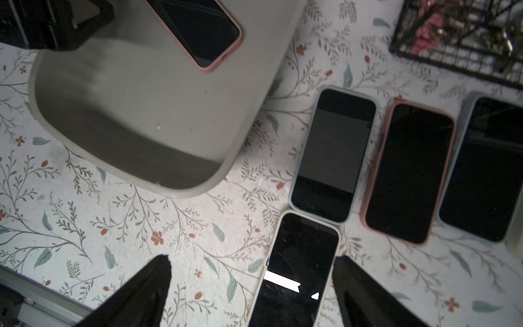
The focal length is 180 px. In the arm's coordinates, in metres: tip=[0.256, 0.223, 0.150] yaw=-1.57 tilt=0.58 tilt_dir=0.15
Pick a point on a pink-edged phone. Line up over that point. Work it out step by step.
Pink-edged phone: at (406, 179)
Spot straight below the gripper: (265, 214)
Offset right in the picture ≈ 0.168 m
Offset up in the picture ≈ 0.043 m
Picture right, in the arm's axes = (cos(yaw), sin(yaw)) = (cos(-1.57), sin(-1.57)) = (0.001, -1.000)
Picture up, in the arm's axes = (-sin(yaw), cos(yaw)) = (1.000, 0.001)
Move = offset right · picture right + offset up · picture up = 0.168 · (0.001, -1.000) + 0.043 · (1.000, 0.001) = (0.043, -0.168) m
New position = tip + move = (0.256, 0.223) + (0.043, -0.168) = (0.299, 0.055) m
Length of the move = √(0.043² + (-0.168)²) = 0.173 m
Lined up to begin with (within 0.02 m)? 0.173 ≥ 0.02, so no
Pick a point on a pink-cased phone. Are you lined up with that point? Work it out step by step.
Pink-cased phone: at (400, 101)
Spot straight below the gripper: (265, 214)
Offset right in the picture ≈ 0.166 m
Offset up in the picture ≈ 0.132 m
Picture right, in the arm's axes = (cos(yaw), sin(yaw)) = (cos(-1.57), sin(-1.57)) = (0.001, -1.000)
Picture up, in the arm's axes = (-sin(yaw), cos(yaw)) = (1.000, 0.001)
Move = offset right · picture right + offset up · picture up = 0.166 · (0.001, -1.000) + 0.132 · (1.000, 0.001) = (0.132, -0.166) m
New position = tip + move = (0.256, 0.223) + (0.132, -0.166) = (0.388, 0.057) m
Length of the move = √(0.132² + (-0.166)²) = 0.212 m
Lined up (within 0.02 m)? 0.212 ≥ 0.02, so no
